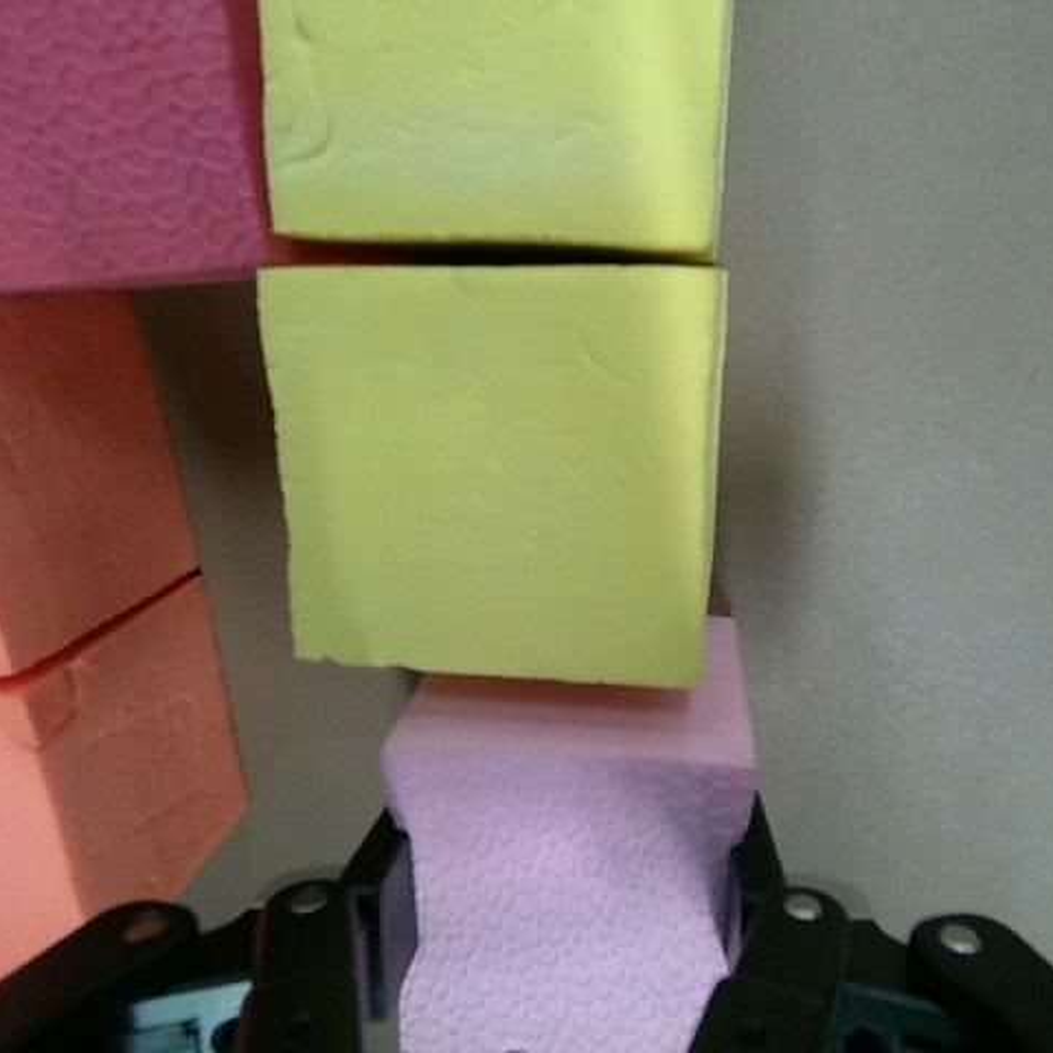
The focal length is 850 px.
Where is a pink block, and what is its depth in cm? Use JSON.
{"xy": [573, 817], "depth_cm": 13.2}
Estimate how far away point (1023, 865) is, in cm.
19.4
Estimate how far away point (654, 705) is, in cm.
14.4
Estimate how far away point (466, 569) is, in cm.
12.4
